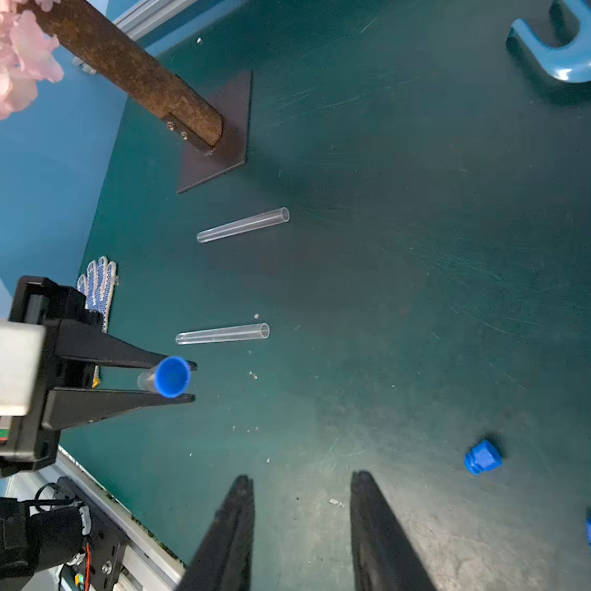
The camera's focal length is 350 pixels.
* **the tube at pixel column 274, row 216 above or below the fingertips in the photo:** above
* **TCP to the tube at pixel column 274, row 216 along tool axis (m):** 0.34
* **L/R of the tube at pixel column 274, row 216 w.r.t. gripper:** left
